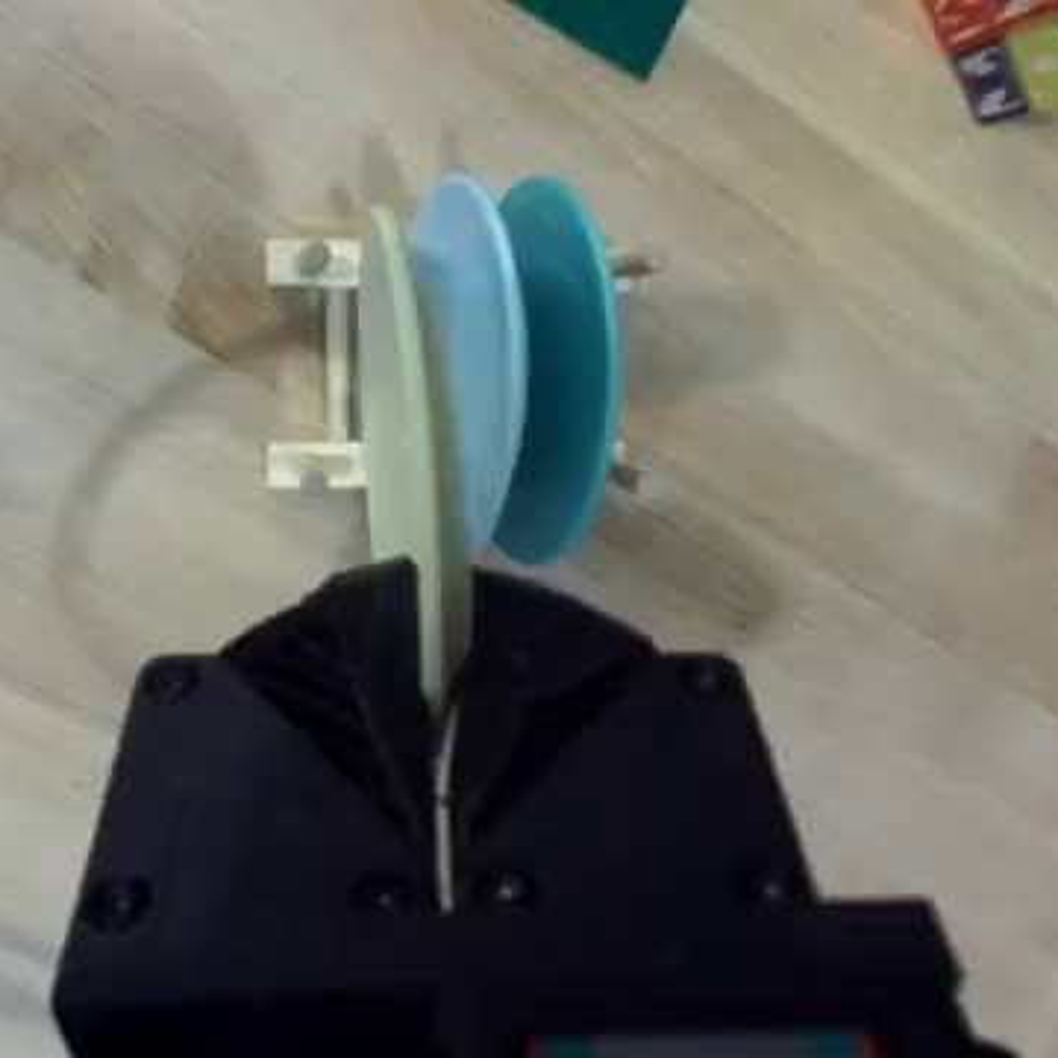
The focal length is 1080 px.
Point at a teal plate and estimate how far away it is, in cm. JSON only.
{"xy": [571, 427], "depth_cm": 27.8}
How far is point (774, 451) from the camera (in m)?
0.408
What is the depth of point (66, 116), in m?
0.349
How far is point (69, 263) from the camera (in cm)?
35.6
